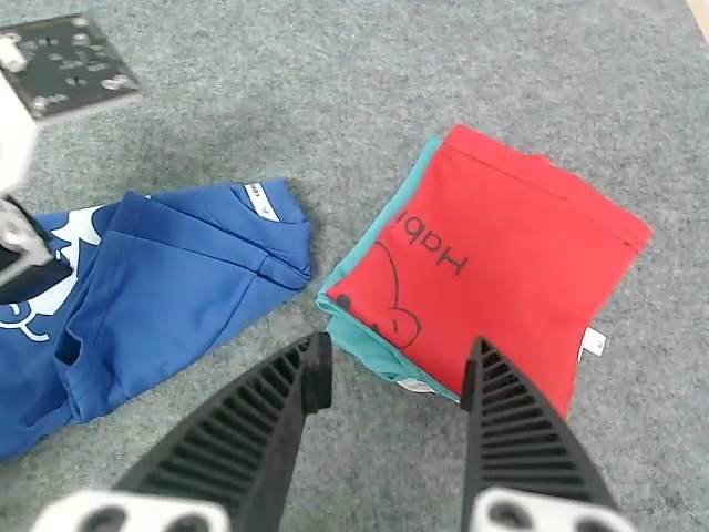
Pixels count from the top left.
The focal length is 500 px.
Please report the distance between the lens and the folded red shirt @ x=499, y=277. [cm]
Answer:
about 31.7 cm
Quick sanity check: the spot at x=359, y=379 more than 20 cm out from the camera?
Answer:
yes
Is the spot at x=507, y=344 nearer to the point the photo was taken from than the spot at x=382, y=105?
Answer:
yes
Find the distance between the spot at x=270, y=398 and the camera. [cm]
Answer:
about 10.8 cm
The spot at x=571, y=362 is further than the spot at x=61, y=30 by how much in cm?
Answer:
about 11.9 cm
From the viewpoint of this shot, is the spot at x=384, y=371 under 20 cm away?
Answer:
no
